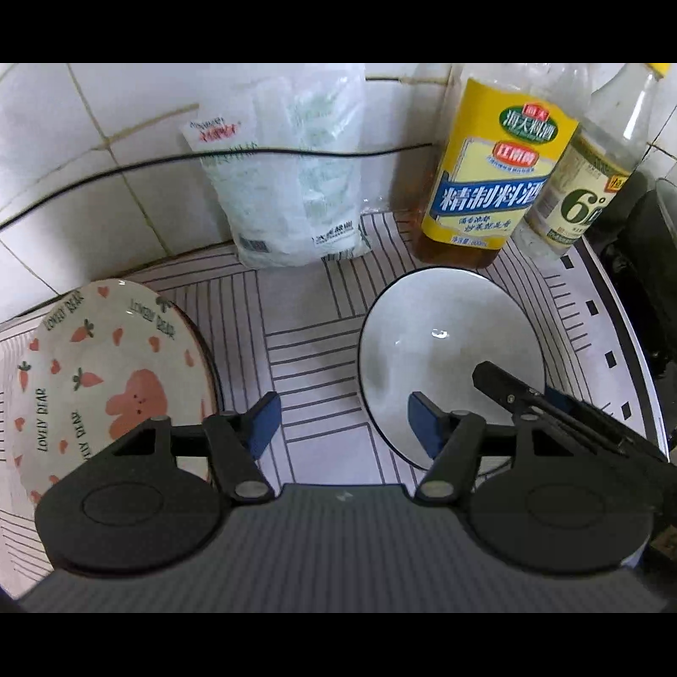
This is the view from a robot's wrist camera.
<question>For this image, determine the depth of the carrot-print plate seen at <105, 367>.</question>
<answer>18.6 centimeters</answer>
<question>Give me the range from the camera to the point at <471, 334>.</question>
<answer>19.1 centimeters</answer>
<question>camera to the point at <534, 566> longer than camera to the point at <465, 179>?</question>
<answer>no</answer>
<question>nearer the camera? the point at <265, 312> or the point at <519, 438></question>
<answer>the point at <519, 438></answer>
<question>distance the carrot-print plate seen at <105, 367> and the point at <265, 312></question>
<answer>13.3 centimeters</answer>
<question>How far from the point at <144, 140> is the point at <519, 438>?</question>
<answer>24.6 centimeters</answer>
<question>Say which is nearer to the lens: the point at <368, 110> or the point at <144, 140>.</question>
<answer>the point at <144, 140></answer>
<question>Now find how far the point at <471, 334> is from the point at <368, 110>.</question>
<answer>16.5 centimeters</answer>
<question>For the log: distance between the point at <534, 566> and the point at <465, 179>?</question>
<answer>19.2 centimeters</answer>
